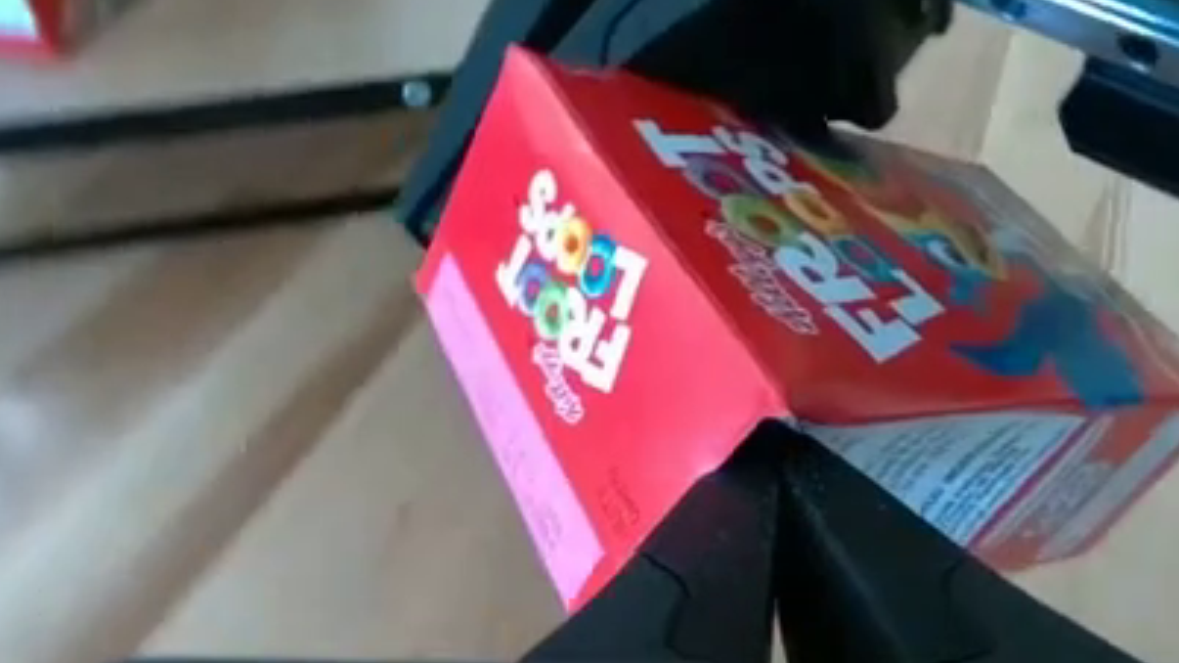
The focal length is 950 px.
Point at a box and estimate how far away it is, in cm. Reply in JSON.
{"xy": [696, 280], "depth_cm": 10.9}
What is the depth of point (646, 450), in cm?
11.3
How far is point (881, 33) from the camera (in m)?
0.15
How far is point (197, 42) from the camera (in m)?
0.29
